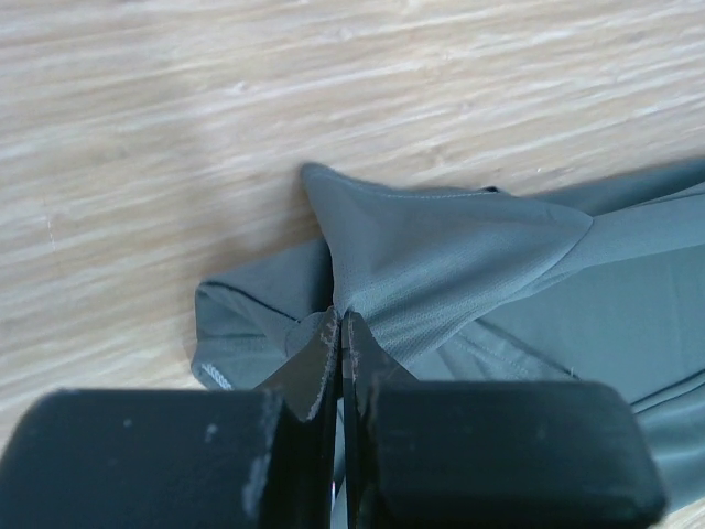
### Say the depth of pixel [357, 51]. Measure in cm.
About 24 centimeters

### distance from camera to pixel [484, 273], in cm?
About 25 centimeters

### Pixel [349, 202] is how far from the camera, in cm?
About 23 centimeters

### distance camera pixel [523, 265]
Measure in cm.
About 26 centimeters

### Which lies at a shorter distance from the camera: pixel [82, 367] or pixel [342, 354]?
Pixel [342, 354]

